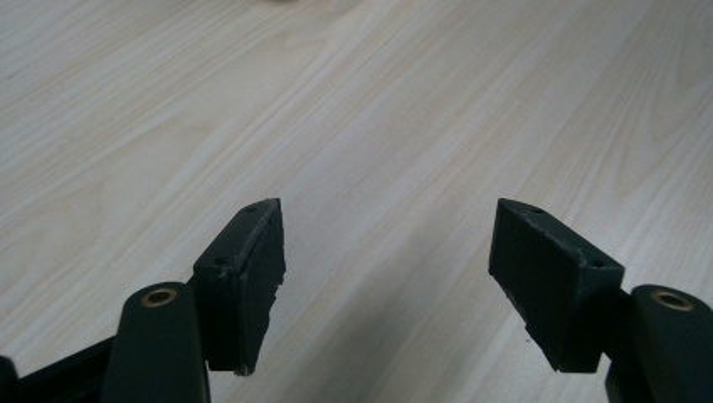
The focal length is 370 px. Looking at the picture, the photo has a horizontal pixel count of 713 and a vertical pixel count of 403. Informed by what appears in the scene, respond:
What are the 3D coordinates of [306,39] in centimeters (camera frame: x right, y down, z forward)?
(-2.8, -9.1, 20.4)

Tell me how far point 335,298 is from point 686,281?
5.66 inches

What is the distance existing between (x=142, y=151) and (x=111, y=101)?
38 millimetres

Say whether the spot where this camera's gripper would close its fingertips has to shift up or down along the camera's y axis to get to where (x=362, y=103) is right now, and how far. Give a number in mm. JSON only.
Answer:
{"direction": "up", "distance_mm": 58}

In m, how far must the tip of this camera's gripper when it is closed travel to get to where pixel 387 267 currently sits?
0.042

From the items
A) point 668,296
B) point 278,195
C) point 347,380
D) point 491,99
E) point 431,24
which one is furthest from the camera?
point 431,24

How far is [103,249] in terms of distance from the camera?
152mm

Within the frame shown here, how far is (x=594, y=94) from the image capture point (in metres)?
0.189

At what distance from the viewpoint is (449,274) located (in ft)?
0.489

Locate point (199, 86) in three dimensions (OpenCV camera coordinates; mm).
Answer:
(-82, -60, 189)

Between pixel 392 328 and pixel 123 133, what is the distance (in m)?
0.156

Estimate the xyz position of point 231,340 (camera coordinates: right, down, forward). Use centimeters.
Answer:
(-2.4, 2.6, 6.9)

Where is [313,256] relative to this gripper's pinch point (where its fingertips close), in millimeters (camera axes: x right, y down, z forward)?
(-27, 15, 38)

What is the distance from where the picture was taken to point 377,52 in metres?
0.200

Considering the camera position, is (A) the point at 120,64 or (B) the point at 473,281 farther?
(A) the point at 120,64

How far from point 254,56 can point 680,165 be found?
22.0 centimetres

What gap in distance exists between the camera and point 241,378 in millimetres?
132

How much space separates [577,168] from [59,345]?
22.9 centimetres

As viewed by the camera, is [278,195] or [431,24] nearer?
[278,195]

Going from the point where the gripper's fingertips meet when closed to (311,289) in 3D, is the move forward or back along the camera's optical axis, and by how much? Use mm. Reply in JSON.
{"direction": "forward", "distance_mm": 33}

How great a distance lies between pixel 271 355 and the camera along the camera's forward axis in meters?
0.136

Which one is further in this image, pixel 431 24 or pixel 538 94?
pixel 431 24

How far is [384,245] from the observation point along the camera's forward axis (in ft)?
0.505

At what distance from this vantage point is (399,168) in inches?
6.68

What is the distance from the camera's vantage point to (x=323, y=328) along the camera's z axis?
140mm

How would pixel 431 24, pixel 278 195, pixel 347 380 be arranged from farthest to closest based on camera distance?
pixel 431 24 → pixel 278 195 → pixel 347 380

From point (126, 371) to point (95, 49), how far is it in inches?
8.53
